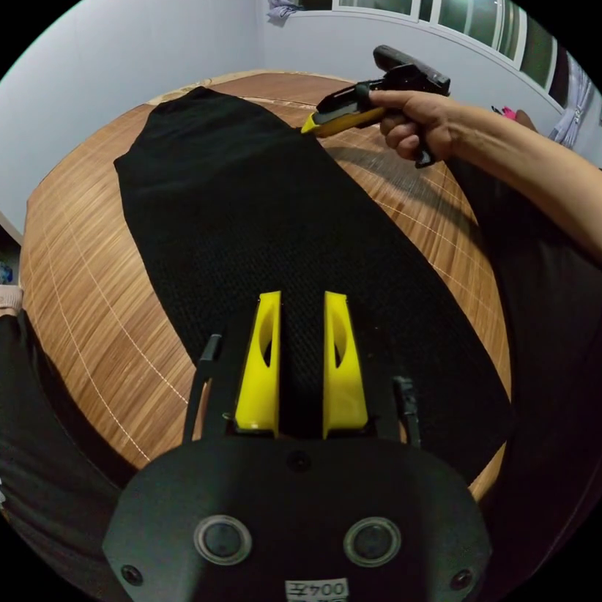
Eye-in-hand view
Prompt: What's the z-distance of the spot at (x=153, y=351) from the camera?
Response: The spot at (x=153, y=351) sits about 18.1 cm away.

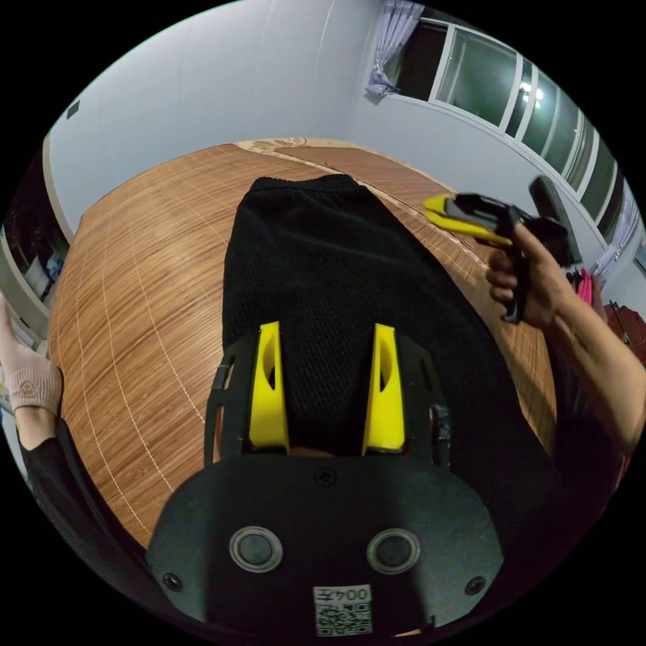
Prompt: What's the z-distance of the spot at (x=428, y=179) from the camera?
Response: The spot at (x=428, y=179) sits about 83.6 cm away.

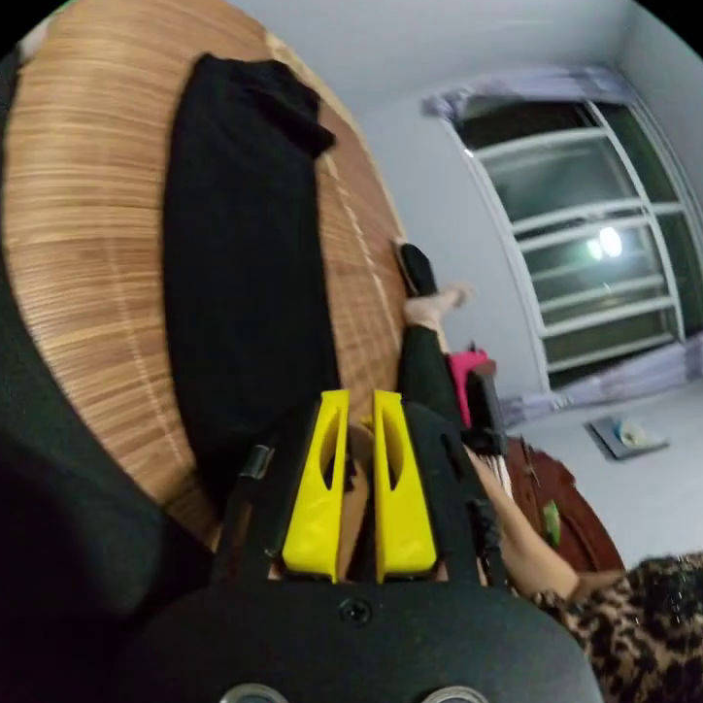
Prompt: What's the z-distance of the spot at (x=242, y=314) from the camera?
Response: The spot at (x=242, y=314) sits about 31.0 cm away.

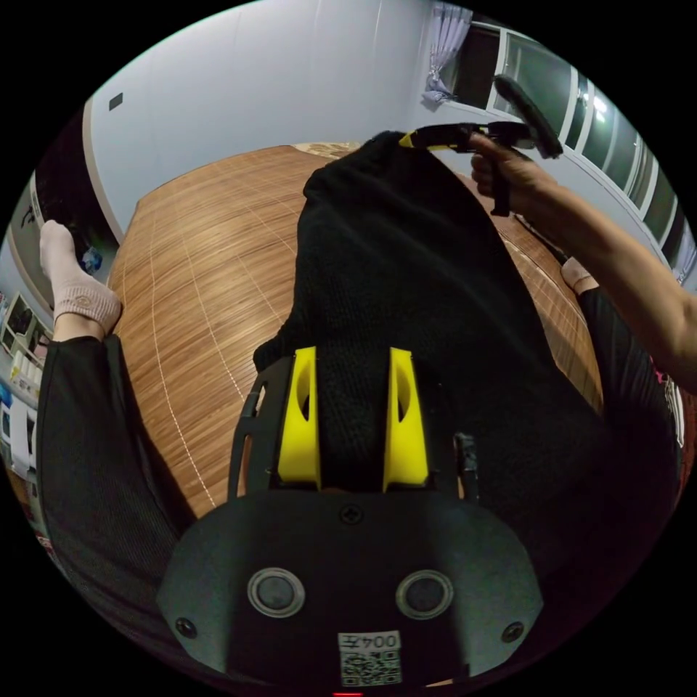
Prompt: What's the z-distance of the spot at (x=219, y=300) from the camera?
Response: The spot at (x=219, y=300) sits about 23.7 cm away.

